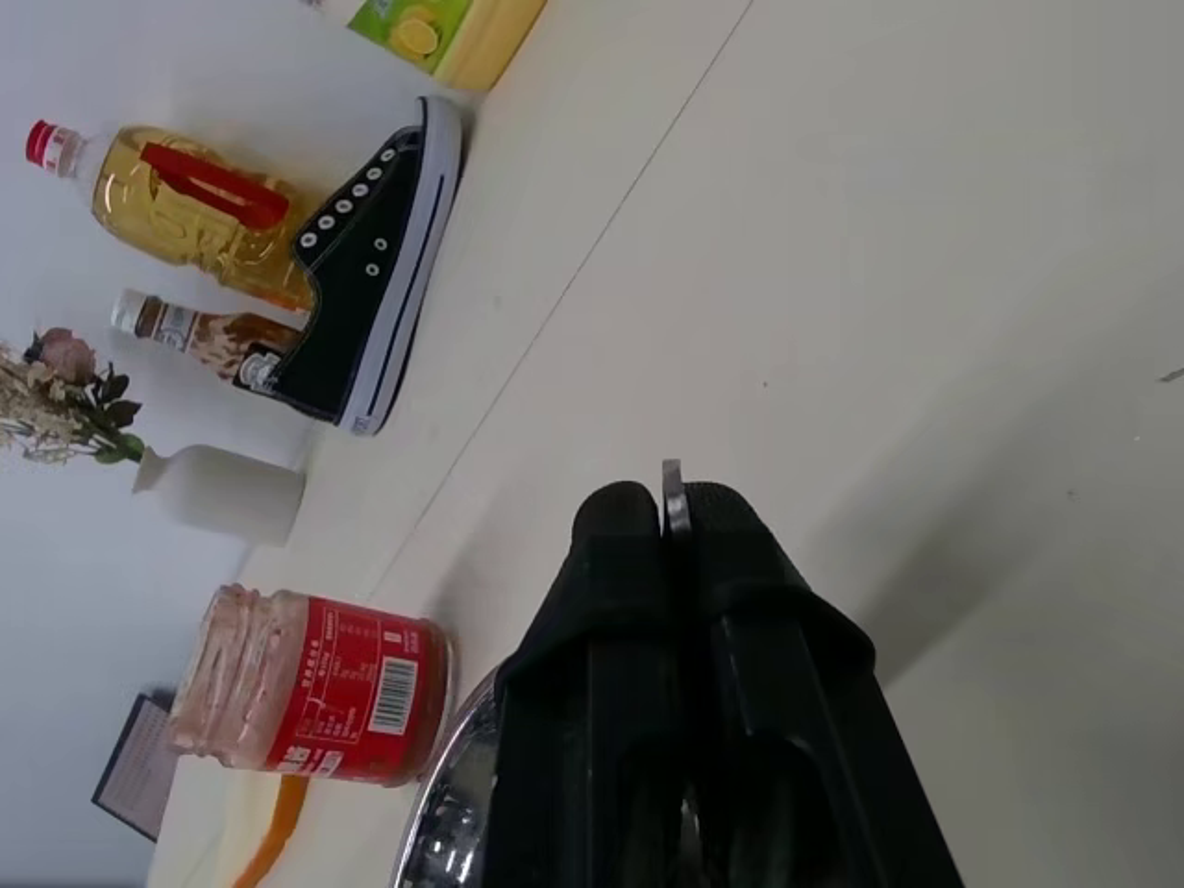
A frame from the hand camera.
Input: How wide is the red label at (x=356, y=707), so I know how far to open the claw? (in centimeters) Roughly is fine. Reply in plain English.
Output: The true width of the red label at (x=356, y=707) is 4cm.
